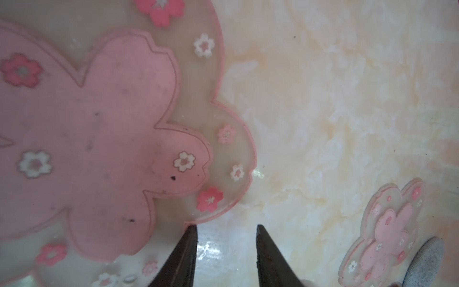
distance gripper fingertips→the pink flower coaster located at (381, 248)? (Unit: millimetres) Answer in JSON.
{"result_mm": 226}
